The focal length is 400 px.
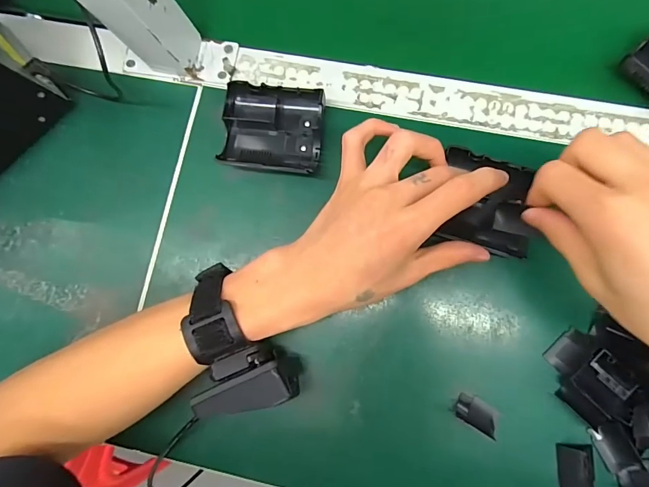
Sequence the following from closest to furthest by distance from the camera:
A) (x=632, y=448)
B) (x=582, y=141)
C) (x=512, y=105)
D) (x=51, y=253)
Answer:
(x=582, y=141), (x=632, y=448), (x=512, y=105), (x=51, y=253)

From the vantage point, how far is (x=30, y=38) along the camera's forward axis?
38.1 cm

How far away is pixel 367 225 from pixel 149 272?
0.198 m

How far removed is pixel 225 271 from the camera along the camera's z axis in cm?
29.3

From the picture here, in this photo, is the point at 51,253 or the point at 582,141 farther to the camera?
the point at 51,253

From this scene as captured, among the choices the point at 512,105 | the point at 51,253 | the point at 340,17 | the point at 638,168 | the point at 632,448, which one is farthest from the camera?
the point at 340,17

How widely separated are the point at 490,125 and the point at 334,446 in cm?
28.0

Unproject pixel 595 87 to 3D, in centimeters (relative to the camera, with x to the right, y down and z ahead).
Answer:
(30.2, -17.3, 40.5)

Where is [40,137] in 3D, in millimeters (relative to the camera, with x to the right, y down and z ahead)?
(-244, -93, 364)

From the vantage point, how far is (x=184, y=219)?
345 mm

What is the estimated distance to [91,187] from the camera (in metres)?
0.361

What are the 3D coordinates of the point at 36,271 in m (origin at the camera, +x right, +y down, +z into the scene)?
(-0.237, 0.022, 0.357)

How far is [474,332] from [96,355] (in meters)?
0.266

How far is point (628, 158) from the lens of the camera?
0.186m

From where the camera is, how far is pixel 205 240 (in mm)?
341

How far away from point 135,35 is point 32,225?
184 millimetres

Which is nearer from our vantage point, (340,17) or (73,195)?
(73,195)

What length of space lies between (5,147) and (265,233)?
233mm

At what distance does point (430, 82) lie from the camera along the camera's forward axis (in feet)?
1.054

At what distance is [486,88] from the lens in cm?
31.2

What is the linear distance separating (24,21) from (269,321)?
0.377 m

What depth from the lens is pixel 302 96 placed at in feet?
1.033

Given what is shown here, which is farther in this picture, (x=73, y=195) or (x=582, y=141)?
(x=73, y=195)
